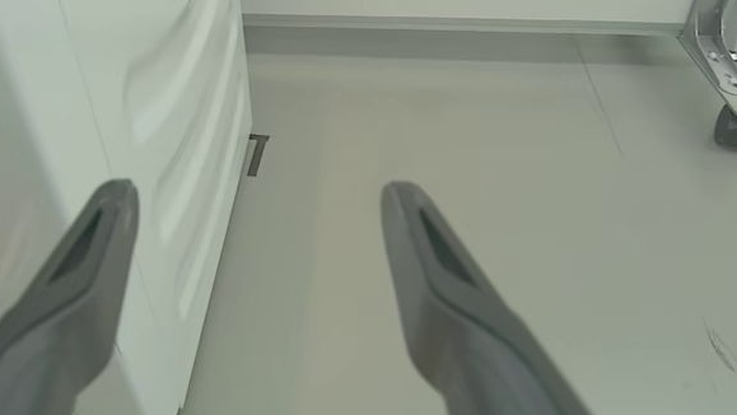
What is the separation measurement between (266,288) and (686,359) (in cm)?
40.4

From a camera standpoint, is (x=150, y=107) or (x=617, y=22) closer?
(x=150, y=107)

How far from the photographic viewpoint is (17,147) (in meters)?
0.264

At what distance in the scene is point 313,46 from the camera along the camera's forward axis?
1.058 meters

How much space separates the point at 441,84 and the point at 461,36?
0.143m

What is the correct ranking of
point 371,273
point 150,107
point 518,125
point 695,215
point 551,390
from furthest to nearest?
point 518,125 > point 695,215 > point 371,273 > point 150,107 > point 551,390

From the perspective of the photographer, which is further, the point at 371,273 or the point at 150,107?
the point at 371,273

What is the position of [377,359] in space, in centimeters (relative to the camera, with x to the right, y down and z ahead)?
(0.5, 14.6, 61.7)

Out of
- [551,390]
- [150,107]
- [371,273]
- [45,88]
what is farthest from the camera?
[371,273]

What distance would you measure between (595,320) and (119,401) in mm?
467

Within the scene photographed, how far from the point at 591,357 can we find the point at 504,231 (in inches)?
6.80

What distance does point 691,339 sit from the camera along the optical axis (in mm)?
663

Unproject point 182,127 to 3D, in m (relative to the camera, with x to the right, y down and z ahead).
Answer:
(-0.158, -0.069, 0.507)

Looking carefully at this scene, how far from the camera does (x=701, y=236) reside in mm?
766

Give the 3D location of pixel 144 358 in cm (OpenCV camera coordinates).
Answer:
(-16.1, 10.9, 42.7)

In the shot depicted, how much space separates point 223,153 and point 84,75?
1.220 ft

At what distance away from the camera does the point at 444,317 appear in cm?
9.0

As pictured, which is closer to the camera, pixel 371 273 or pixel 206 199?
pixel 206 199

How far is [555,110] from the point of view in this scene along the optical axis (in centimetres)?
93.6

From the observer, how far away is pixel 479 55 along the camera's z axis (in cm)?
104.1

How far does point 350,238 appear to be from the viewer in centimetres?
73.3

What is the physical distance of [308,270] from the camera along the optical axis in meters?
0.693

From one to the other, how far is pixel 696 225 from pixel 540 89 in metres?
0.299
